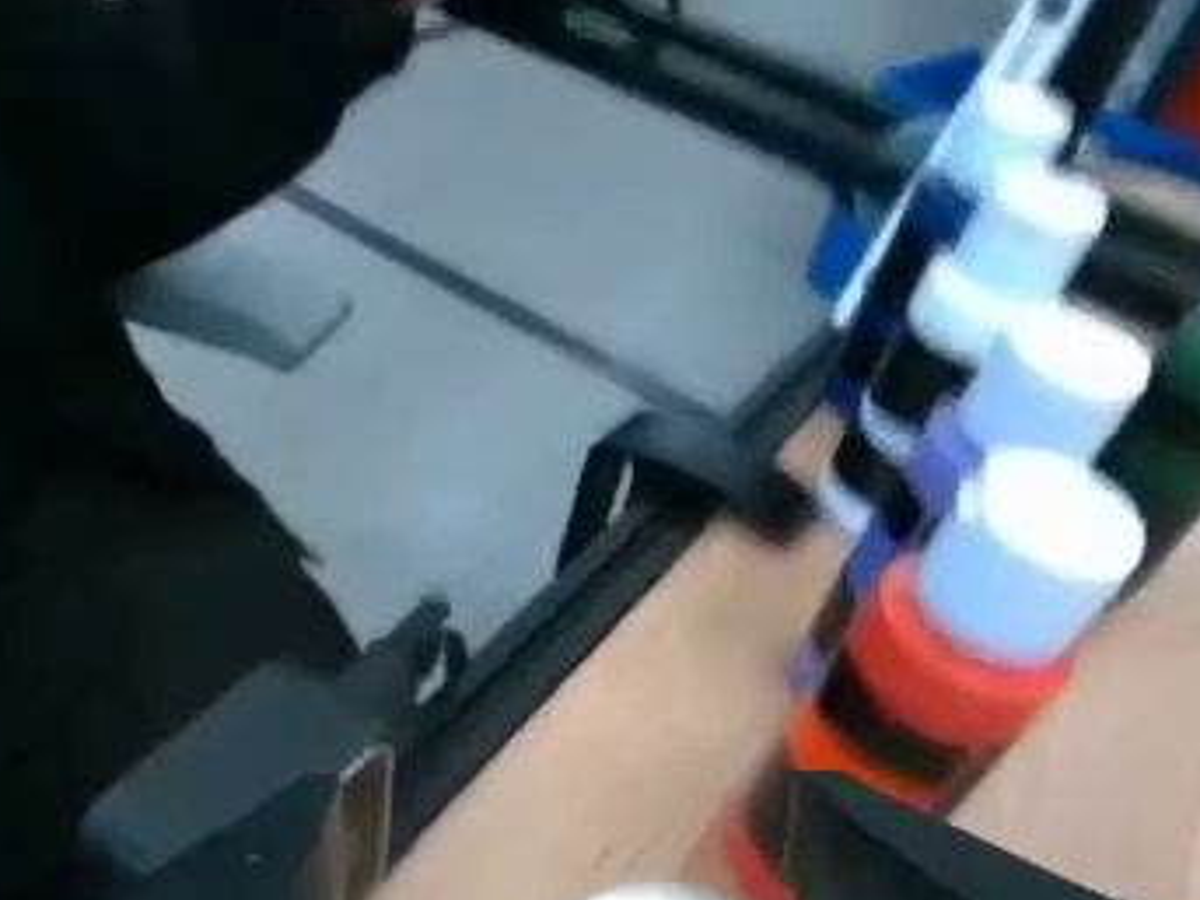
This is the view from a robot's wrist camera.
Question: Does a 0.06 m opening suffice to grasp the white cap at column 1026, row 562 across its width?
A. No
B. Yes
Answer: B.

